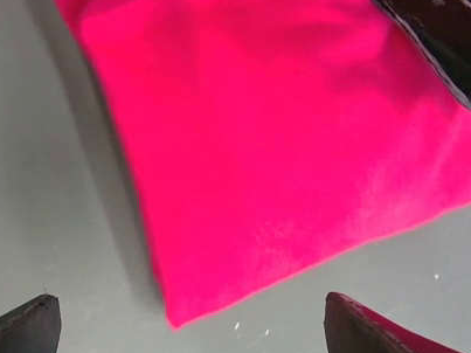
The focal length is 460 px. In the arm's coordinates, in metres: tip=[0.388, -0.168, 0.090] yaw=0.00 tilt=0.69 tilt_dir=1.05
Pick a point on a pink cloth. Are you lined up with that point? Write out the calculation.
Pink cloth: pixel (291, 135)
Where the gripper would land, going straight down: (133, 246)
Offset right in the picture ≈ 0.065 m
Offset up in the picture ≈ 0.050 m
Picture right, in the arm's axes = (cos(yaw), sin(yaw)) = (cos(0.00), sin(0.00)) = (1.000, 0.000)
Picture up, in the arm's axes = (-sin(yaw), cos(yaw)) = (0.000, 1.000)
Move = offset right × picture right + offset up × picture up = 0.065 × (1.000, 0.000) + 0.050 × (0.000, 1.000) = (0.065, 0.050) m
Target = tip + move = (0.388, -0.168) + (0.065, 0.050) = (0.453, -0.118) m
Distance to move = √(0.065² + 0.050²) = 0.082 m
Lined up (within 0.02 m)? 0.082 ≥ 0.02, so no
